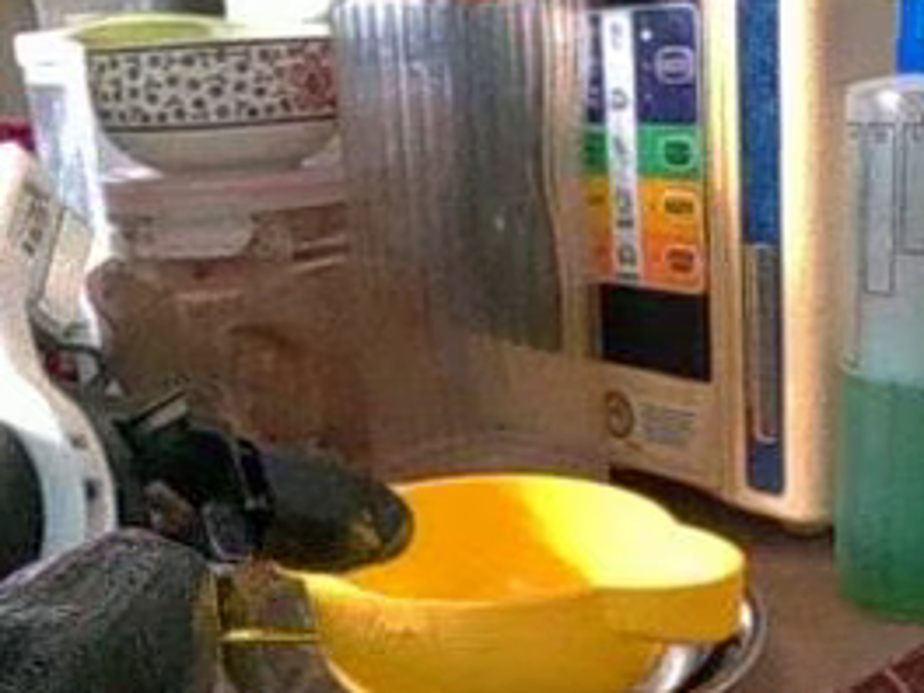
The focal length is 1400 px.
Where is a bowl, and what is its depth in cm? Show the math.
Position in the image: (190, 89)
Edges: (92, 92), (334, 92)
Size in pixels = 334 - 92 = 242 px
Physical size: about 9.2 cm
Distance from the camera = focal length * physical size / size in pixels = 1400 * 9.2 / 242 = 53.2 cm
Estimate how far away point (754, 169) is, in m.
0.475
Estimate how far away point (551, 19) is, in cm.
50.7
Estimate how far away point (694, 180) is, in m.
0.497
